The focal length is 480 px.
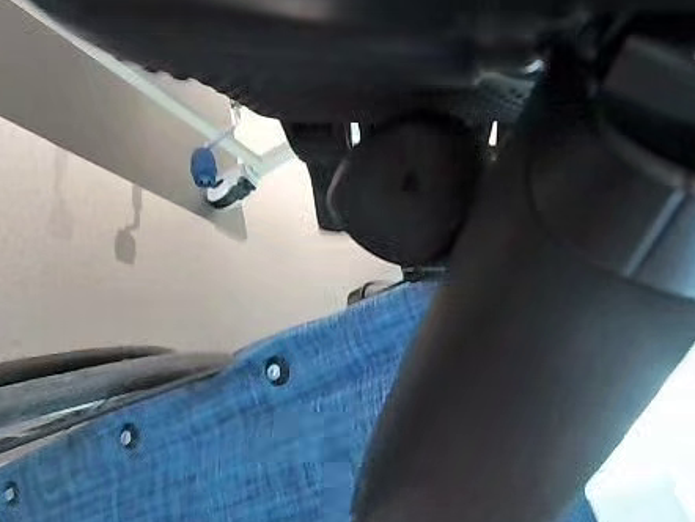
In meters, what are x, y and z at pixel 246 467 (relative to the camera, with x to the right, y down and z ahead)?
(-0.046, 0.095, 0.226)

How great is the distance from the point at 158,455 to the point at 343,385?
104 mm

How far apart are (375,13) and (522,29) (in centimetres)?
1.5

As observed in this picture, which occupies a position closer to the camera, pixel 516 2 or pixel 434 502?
pixel 516 2

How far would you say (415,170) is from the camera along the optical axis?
68mm

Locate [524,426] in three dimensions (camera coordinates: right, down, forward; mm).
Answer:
(23, 22, 58)

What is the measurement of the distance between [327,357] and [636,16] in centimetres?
18.8

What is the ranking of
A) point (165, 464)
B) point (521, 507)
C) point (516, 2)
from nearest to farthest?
point (516, 2) → point (521, 507) → point (165, 464)

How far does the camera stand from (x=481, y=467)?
63 mm

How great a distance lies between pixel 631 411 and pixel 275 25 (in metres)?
0.060

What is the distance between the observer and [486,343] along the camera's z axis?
0.057 meters

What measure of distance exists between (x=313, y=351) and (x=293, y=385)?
1.9cm

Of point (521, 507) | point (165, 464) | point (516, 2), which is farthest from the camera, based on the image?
point (165, 464)

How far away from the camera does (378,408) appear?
204 mm

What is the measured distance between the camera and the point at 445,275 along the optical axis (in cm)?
6.5

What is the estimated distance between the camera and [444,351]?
6.2 cm

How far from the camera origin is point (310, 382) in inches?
8.58

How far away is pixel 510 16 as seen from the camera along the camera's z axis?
0.045 metres

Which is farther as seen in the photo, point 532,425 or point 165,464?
point 165,464

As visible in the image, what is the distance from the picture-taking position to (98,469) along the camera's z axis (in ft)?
0.853

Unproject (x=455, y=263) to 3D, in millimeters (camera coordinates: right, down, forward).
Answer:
(15, 0, 62)

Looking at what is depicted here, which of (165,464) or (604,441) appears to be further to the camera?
(165,464)
